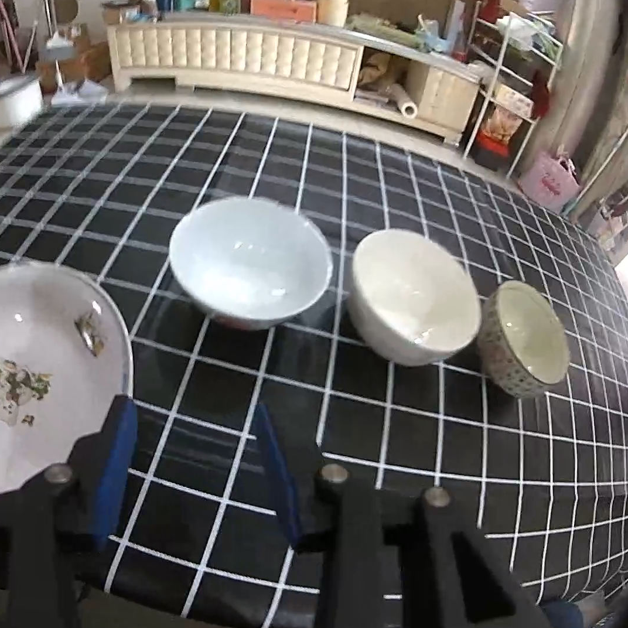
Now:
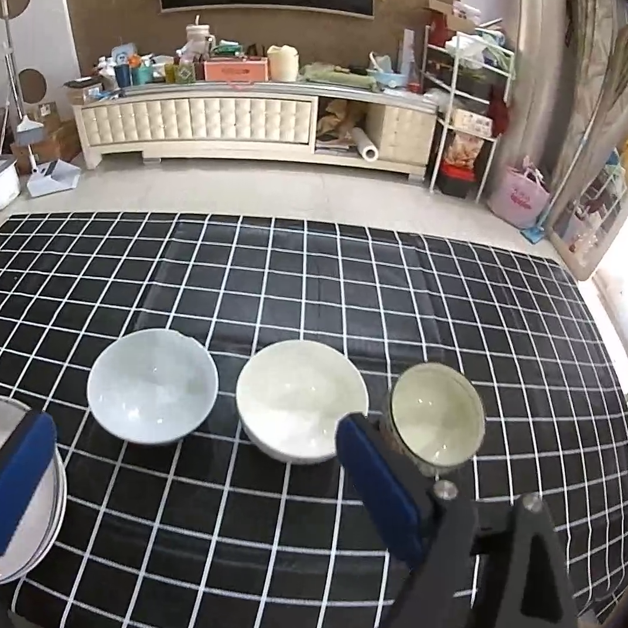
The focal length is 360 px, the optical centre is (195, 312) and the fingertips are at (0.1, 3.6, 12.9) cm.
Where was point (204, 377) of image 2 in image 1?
[311, 253]
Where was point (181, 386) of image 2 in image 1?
[284, 260]
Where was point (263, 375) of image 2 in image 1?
[375, 262]
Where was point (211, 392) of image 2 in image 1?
[322, 268]
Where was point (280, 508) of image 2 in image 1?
[386, 419]
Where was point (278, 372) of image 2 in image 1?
[389, 263]
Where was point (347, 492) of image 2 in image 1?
[448, 407]
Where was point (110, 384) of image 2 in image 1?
[196, 248]
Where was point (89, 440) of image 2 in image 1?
[154, 328]
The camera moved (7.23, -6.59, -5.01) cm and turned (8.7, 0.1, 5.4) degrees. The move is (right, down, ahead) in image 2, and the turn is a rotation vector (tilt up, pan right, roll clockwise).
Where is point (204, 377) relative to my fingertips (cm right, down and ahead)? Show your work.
Match in image 1: (311, 253)
Lens distortion: small
Without the rotation = (311, 253) rotated by (-8.7, -0.1, -5.4) degrees = (305, 298)
Shift in x = 305 - 204 = 101 px
Pixels from centre = 305 - 195 = 110 px
Depth = (focal length × move right - pixels from centre × move ahead) / shift = (360 × 7.23 - 110 × (-5.01)) / 101 = (2602.8 - (-551.1)) / 101 = 3153.9 / 101 = 31.2 cm
Right of the camera = (x - centre x) × depth / focal length = (204 - 195) × 31.2 / 360 = 0.8 cm
Down from the camera = (y - centre y) × depth / focal length = (377 - 312) × 31.2 / 360 = 5.6 cm
From the fingertips = (right, down, depth) - fingertips = (0.8, 5.6, 31.2) - (0.1, 3.6, 12.9) = (0.7, 2.0, 18.3) cm
If I closed now, would that point be between the fingertips? no
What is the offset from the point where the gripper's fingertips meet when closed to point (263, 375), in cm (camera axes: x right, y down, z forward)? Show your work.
Match in image 1: (375, 262)
Lens distortion: too large to triangulate
Depth by eye ≈ 30.1 cm
Right of the camera ≈ 5.8 cm
Down from the camera ≈ 5.4 cm
From the fingertips = (right, down, depth) - fingertips = (5.8, 5.4, 30.1) - (0.1, 3.6, 12.9) = (5.7, 1.8, 17.2) cm
If I closed now, would that point be between the fingertips? no
